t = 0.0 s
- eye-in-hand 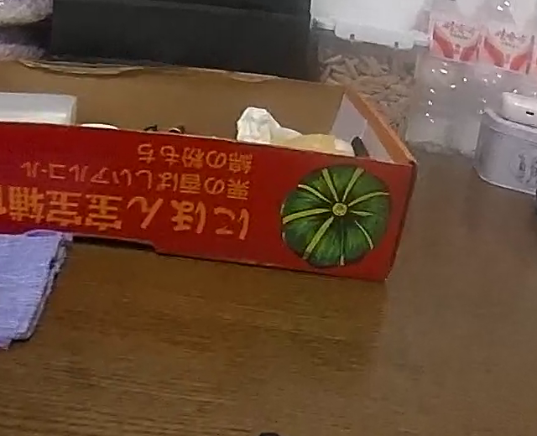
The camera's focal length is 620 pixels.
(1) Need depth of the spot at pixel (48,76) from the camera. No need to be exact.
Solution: 50 cm
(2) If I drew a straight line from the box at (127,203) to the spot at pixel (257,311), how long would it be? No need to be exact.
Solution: 9 cm
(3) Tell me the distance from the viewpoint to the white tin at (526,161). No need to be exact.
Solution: 57 cm
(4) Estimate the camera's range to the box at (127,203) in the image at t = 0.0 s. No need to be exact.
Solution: 32 cm
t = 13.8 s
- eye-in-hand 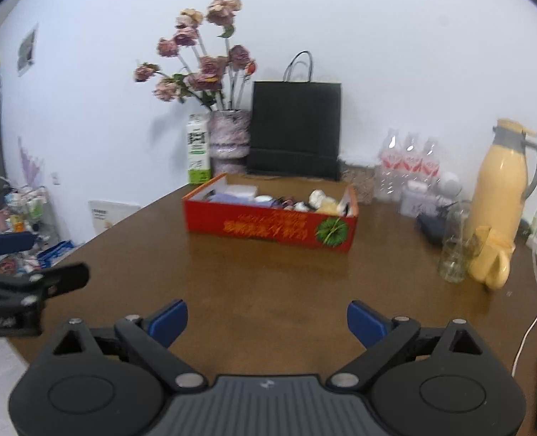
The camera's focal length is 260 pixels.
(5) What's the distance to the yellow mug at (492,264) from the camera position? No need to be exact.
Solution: 33 cm
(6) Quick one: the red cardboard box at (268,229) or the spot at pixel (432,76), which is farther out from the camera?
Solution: The spot at pixel (432,76)
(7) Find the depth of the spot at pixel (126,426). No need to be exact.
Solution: 3 cm
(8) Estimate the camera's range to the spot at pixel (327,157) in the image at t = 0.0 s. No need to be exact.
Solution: 31 cm
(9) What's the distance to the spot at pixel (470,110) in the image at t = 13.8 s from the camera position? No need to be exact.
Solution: 57 cm
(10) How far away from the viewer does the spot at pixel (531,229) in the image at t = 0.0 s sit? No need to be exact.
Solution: 48 cm
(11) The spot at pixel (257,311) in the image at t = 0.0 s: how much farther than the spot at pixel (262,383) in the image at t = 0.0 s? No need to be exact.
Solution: 5 cm
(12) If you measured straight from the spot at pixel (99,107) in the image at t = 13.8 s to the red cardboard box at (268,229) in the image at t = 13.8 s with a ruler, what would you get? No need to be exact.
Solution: 106 cm
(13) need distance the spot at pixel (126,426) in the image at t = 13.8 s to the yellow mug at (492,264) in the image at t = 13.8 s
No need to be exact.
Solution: 51 cm
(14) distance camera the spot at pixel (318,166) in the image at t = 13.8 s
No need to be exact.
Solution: 69 cm
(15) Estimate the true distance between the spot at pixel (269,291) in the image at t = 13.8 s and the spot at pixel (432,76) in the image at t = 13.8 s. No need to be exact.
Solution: 73 cm
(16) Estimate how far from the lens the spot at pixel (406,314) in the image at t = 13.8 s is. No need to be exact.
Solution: 30 cm
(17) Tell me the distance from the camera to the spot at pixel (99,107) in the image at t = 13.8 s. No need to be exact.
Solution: 96 cm
